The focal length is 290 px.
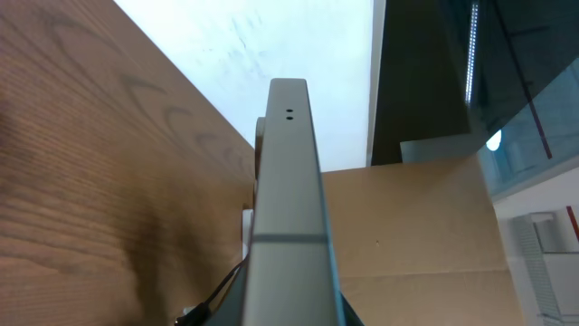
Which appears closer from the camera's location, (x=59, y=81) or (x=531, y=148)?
(x=59, y=81)

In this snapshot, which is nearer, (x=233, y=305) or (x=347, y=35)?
(x=233, y=305)

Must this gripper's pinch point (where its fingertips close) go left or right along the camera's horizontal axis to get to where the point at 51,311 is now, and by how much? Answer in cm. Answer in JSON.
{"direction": "left", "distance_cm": 22.8}

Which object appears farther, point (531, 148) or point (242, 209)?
point (531, 148)

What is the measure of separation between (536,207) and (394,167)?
7.082 feet

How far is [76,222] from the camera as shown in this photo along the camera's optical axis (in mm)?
312

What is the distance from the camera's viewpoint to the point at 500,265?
92.5 centimetres

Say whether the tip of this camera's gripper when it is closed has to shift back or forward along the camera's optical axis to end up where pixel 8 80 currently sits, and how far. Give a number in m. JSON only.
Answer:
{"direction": "forward", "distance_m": 0.168}

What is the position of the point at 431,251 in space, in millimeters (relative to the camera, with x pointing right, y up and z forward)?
(477, -299, 997)

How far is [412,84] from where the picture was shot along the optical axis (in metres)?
0.708

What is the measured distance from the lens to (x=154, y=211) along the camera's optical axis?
0.439 meters

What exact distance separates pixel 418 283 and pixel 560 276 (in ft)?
8.855

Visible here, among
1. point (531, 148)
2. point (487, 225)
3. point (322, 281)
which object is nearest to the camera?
point (322, 281)

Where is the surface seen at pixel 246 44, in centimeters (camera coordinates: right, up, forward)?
(-7.8, 20.3, 50.3)

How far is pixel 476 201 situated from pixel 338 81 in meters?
0.724

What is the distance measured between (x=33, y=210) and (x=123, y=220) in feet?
0.372

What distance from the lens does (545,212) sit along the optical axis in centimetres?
269.5

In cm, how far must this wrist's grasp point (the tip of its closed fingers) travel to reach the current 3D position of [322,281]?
3.5

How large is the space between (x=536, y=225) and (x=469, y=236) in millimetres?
2647

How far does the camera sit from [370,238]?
107.4 centimetres

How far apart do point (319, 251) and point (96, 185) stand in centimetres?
36.1

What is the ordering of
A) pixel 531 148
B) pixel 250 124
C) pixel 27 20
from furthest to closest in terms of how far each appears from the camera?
1. pixel 531 148
2. pixel 250 124
3. pixel 27 20

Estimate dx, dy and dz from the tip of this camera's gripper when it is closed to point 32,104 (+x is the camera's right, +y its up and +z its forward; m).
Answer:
(-0.250, 0.091, 0.185)

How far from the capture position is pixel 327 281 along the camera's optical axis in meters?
0.062

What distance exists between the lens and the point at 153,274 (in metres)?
0.419

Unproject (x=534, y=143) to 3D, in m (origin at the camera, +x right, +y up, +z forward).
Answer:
(1.941, 0.160, 2.328)

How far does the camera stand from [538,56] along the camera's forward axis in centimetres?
65.5
